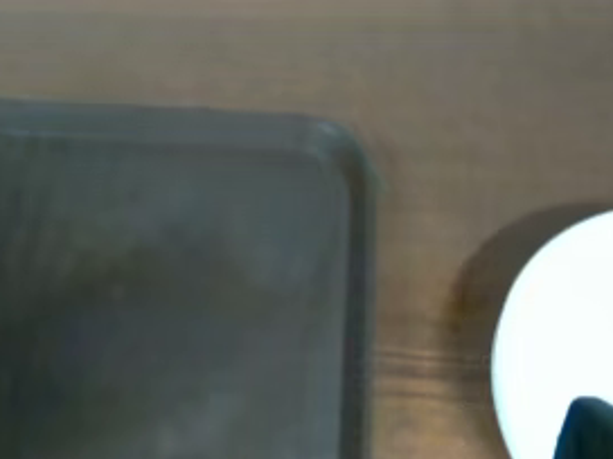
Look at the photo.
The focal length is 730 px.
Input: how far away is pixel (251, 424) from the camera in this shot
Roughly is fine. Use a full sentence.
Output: Pixel (251, 424) appears at a camera distance of 34 cm.
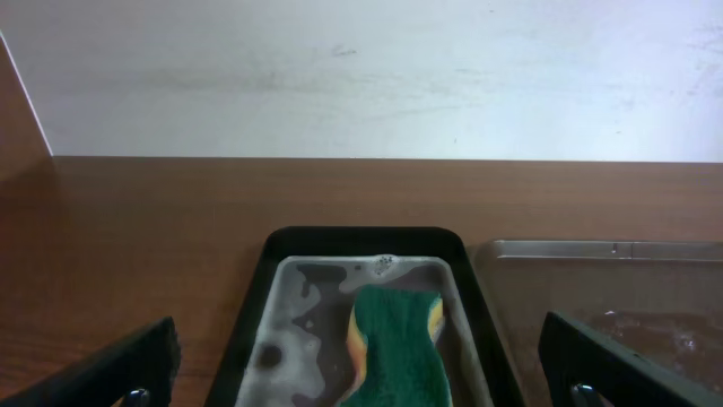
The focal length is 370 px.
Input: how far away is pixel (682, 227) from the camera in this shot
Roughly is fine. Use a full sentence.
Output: Pixel (682, 227) appears at a camera distance of 45 cm.
